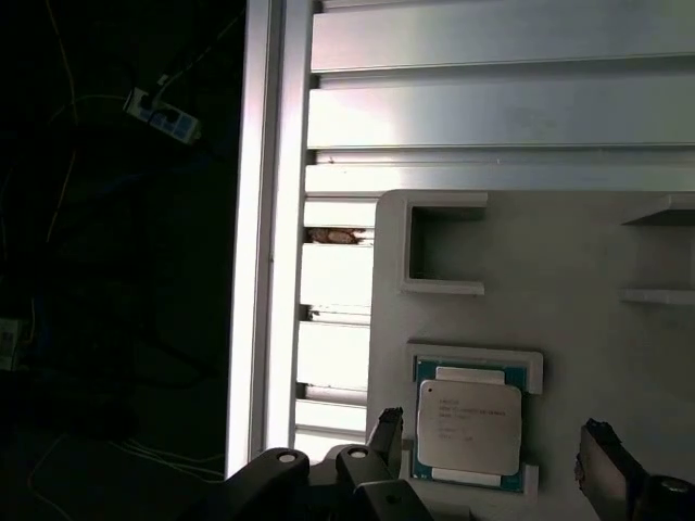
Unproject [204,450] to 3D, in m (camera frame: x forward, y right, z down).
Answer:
(1.049, -0.345, 0.447)

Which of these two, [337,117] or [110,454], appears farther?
[110,454]

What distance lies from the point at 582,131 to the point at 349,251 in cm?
11.8

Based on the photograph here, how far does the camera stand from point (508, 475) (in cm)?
17.9

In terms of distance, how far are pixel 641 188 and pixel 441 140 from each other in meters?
0.09

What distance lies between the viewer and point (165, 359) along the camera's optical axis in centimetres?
107.0

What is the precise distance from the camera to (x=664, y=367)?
6.87 inches

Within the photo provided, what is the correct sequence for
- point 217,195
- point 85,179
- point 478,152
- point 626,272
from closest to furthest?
point 626,272 < point 478,152 < point 217,195 < point 85,179

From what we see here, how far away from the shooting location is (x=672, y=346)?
0.17 metres

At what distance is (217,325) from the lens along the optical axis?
104.3cm

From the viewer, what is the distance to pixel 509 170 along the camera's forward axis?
0.20 m

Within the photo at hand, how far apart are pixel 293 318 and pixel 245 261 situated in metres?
0.04

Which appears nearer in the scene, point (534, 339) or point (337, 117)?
point (534, 339)

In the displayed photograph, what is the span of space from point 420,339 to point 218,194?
94.4 cm

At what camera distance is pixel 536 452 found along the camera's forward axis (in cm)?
18.3

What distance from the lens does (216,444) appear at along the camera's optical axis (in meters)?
1.04

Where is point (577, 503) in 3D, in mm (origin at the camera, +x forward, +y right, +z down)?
(180, 98, 99)

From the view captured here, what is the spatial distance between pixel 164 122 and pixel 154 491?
3.049 ft

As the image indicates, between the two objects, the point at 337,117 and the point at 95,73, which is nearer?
the point at 337,117

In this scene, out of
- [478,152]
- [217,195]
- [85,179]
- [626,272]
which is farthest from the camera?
[85,179]

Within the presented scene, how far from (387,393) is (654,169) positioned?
154mm

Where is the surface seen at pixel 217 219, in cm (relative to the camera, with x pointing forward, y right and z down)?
(104.9, -31.1, -12.0)

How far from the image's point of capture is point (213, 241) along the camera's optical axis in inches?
41.33
